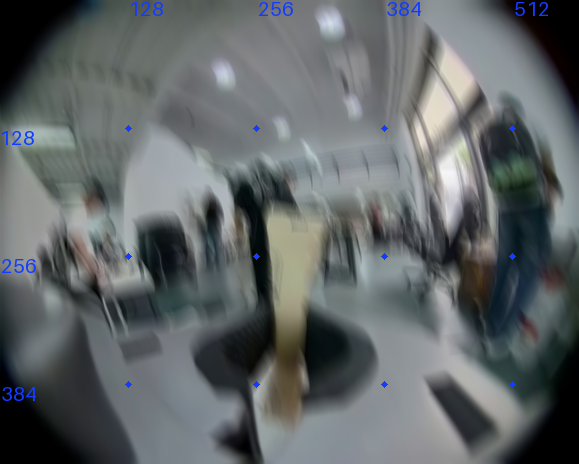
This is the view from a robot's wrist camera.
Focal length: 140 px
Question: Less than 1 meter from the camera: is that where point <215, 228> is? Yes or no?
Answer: no

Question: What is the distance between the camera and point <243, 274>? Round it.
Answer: 2.3 meters

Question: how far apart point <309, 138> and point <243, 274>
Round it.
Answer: 6.4 meters

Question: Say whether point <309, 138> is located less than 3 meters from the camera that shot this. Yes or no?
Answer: no

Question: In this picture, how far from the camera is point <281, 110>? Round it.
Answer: 4.5 meters

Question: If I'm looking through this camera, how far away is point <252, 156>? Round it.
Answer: 7.0 meters

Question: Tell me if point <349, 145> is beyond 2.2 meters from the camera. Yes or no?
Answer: yes

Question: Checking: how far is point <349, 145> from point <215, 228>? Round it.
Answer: 6.1 meters

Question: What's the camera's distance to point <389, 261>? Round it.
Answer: 2.3 meters

